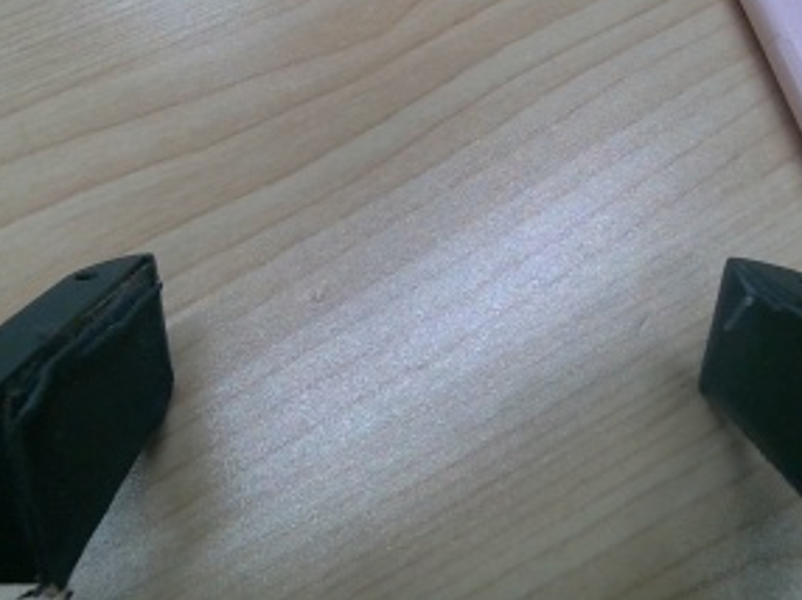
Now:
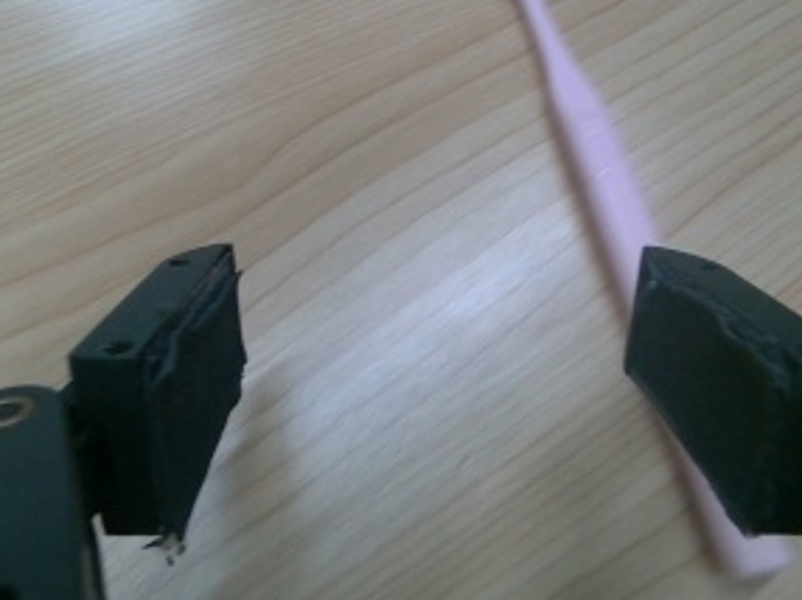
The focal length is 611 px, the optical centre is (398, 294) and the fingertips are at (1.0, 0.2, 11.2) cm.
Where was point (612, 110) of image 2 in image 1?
out of view
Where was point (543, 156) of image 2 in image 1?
[713, 19]
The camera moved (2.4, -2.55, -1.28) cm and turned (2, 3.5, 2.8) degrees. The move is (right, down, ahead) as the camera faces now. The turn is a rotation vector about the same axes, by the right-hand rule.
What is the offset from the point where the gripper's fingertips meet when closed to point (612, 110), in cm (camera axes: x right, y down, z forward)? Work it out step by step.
Match in image 1: out of view, so can't triangulate
Depth ≈ 16.3 cm
Right of the camera = (x − centre x) × depth / focal length = (612 − 398) × 16.3 / 611 = 5.7 cm
Down from the camera = (y − centre y) × depth / focal length = (110 − 294) × 16.3 / 611 = -4.9 cm
From the fingertips = (right, down, depth) − fingertips = (5.7, -4.9, 16.3) − (1.0, 0.2, 11.2) = (4.7, -5.1, 5.1) cm
Between the fingers? no
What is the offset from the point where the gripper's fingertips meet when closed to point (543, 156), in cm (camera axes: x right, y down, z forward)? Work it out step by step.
Match in image 1: (713, 19)
Lens distortion: small
Corrected for the turn = (713, 19) rotated by (-2, -3.5, -2.8) degrees = (650, 38)
Parallax in y = 38 − 156 = -118 px
Pixels from centre = 38 − 294 = -256 px
Depth = (focal length × move down − pixels from centre × move ahead) / parallax = (611 × (-2.55) − (-256) × (-1.28)) / (-118) = (-1558.05 − 327.68) / (-118) = -1885.73 / (-118) = 16.0 cm
Right of the camera = (x − centre x) × depth / focal length = (543 − 398) × 16.0 / 611 = 3.8 cm
Down from the camera = (y − centre y) × depth / focal length = (156 − 294) × 16.0 / 611 = -3.6 cm
From the fingertips = (right, down, depth) − fingertips = (3.8, -3.6, 16.0) − (1.0, 0.2, 11.2) = (2.8, -3.8, 4.8) cm
Between the fingers? no
